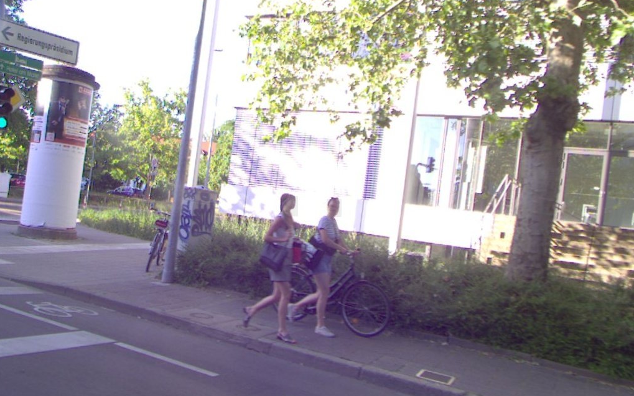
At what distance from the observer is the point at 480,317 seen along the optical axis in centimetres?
822

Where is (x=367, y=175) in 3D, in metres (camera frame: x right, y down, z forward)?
(1.77, -0.78, 22.83)

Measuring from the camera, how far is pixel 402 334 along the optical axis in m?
8.58

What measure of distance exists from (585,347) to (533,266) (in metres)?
1.21

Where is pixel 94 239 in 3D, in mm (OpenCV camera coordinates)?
(-5932, 1066, 15840)

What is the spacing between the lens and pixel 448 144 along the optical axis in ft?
74.1

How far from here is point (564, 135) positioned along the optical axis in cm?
836

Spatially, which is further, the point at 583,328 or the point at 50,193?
the point at 50,193

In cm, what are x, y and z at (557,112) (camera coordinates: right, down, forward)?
(306, -106, 830)

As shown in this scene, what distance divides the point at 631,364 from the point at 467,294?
2.03 metres

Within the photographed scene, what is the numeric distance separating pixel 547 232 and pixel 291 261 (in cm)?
345

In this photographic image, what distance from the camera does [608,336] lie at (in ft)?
25.5

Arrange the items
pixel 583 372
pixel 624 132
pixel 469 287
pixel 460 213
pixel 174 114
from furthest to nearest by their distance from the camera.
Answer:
pixel 174 114
pixel 624 132
pixel 460 213
pixel 469 287
pixel 583 372

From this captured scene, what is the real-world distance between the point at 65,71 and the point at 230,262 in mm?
7706

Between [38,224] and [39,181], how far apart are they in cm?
103

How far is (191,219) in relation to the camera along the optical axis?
11.3 metres

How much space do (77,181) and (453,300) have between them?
10.2 metres

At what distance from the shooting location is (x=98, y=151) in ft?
150

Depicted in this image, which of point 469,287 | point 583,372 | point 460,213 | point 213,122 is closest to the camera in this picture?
point 583,372

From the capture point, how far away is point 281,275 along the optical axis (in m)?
7.31

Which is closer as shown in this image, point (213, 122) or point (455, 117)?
point (455, 117)

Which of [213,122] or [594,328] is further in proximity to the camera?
[213,122]

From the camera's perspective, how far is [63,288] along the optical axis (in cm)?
861
